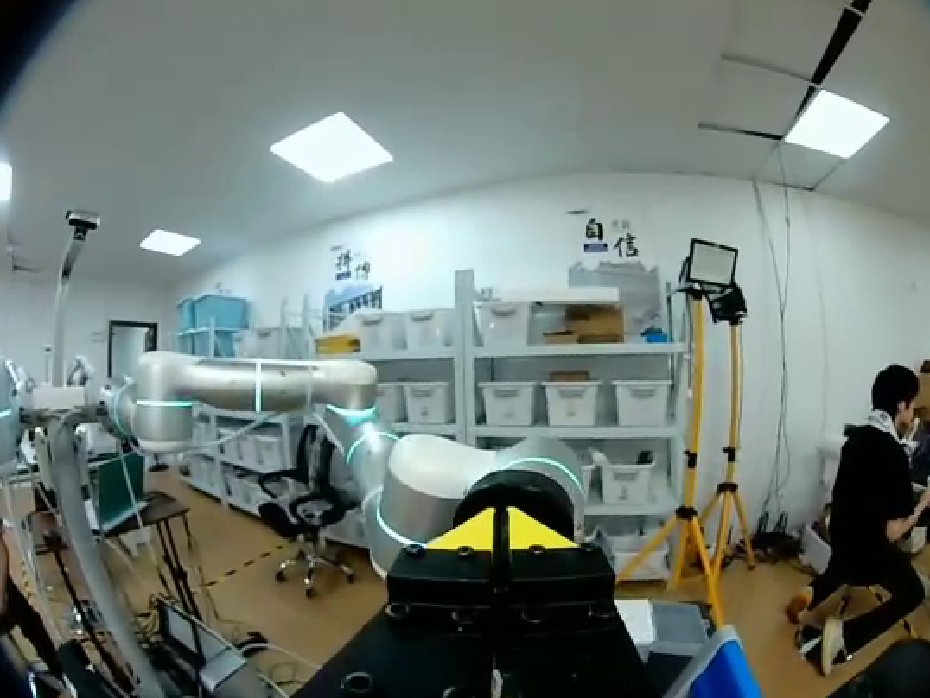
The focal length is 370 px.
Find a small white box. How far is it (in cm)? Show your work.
Pixel: (509, 399)
Opposite edges: (484, 404), (533, 404)
Size in pixels = 533 - 484 = 49 px
True size ≈ 25.0 cm
Depth = focal length · true size / size in pixels = 370 · 25.0 / 49 = 188.8 cm
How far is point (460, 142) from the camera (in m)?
1.88
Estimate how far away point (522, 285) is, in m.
2.36
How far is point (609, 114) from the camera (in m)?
1.55
